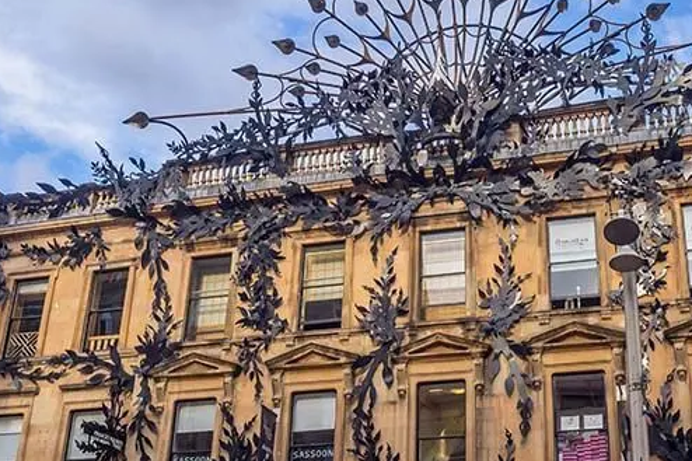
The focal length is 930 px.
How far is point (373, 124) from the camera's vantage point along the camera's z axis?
2169 cm

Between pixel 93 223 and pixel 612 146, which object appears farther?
pixel 93 223

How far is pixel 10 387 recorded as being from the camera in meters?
22.6

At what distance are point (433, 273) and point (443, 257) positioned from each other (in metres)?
0.44

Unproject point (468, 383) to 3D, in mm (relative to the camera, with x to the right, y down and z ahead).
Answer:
(2459, 3068, 18458)

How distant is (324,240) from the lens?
21372 millimetres

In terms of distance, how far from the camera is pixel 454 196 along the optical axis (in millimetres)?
20485

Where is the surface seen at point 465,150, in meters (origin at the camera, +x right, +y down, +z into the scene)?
(2.69, -1.79, 20.79)

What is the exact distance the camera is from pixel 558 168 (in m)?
20.0

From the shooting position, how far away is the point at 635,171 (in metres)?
19.2

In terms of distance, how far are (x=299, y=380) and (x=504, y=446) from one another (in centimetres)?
473

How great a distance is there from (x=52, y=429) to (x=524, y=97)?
13077 millimetres

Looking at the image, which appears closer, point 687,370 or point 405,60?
point 687,370

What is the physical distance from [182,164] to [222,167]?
100cm

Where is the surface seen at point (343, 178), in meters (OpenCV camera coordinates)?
(-0.03, -1.19, 21.57)

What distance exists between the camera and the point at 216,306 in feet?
71.4

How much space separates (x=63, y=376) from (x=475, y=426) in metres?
9.95

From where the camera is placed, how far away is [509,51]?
21.2 m

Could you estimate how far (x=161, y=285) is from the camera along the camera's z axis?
2219 centimetres

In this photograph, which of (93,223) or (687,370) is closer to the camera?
(687,370)

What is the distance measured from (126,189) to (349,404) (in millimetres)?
8396
